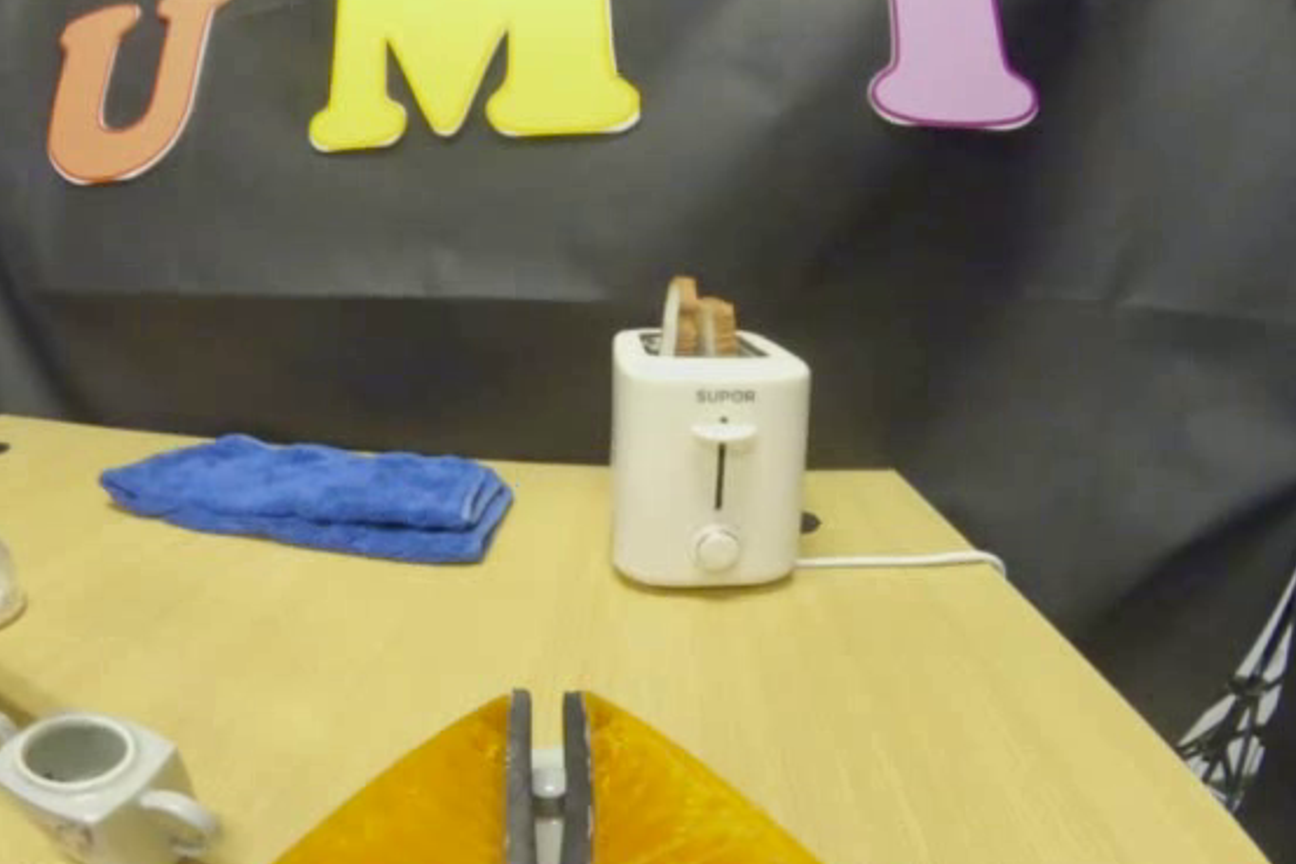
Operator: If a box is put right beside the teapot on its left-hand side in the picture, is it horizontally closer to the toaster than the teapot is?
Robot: No
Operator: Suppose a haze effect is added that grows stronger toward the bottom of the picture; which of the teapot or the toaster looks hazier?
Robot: The teapot
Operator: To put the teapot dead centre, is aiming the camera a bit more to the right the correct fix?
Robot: No
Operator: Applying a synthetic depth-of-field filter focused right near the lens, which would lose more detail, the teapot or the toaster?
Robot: The toaster
